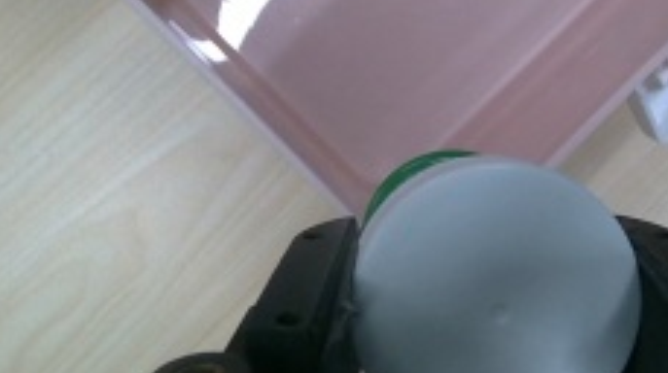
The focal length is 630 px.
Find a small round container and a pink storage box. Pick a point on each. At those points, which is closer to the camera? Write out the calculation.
Small round container: at (497, 289), depth ≈ 8.9 cm
Pink storage box: at (415, 16), depth ≈ 28.1 cm
Comparison: 8.9 < 28.1
Answer: small round container
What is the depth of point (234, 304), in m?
0.291
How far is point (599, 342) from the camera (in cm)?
9.0
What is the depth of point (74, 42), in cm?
26.2
